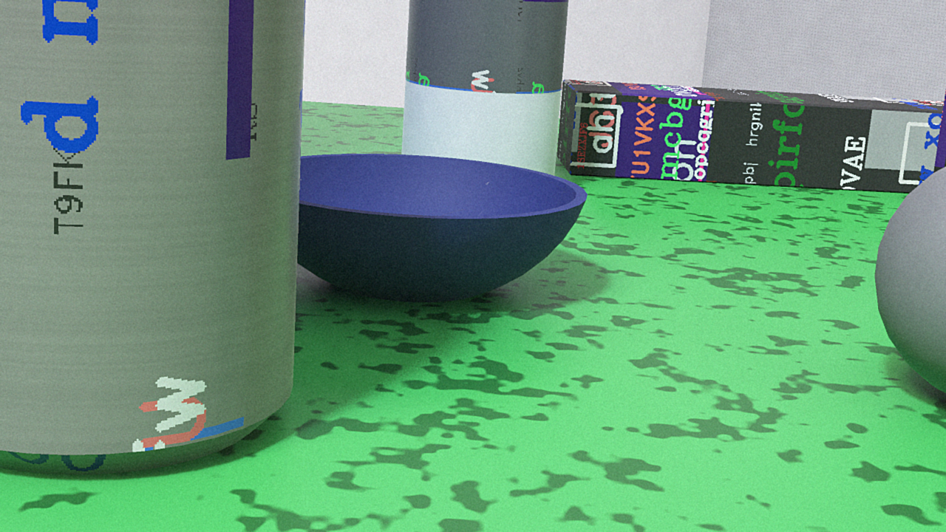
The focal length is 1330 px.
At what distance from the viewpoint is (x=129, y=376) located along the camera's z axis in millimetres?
219

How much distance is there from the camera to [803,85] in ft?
13.615

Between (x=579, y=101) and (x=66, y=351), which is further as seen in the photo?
(x=579, y=101)

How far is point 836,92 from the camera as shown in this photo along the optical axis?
4.055m

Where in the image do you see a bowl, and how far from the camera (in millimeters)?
(425, 241), 320 millimeters

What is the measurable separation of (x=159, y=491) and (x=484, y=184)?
0.643 feet

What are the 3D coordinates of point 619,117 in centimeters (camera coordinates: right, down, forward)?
(6.1, -6.2, 55.4)

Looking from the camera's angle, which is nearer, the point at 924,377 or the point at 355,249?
the point at 924,377

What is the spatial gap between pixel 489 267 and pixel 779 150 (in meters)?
0.264

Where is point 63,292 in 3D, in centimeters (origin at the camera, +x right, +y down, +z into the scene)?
(-6.6, 0.4, 21.3)

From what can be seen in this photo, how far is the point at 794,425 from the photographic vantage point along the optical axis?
274 millimetres

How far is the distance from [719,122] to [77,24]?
39.0cm

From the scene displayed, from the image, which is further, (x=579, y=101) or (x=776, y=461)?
(x=579, y=101)

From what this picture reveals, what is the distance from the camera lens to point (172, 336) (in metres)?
0.221

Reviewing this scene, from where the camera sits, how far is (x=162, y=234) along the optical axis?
0.709 ft

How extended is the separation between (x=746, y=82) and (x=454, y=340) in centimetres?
415.7

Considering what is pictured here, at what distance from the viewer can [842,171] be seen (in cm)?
56.4

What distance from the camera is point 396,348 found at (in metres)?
0.308
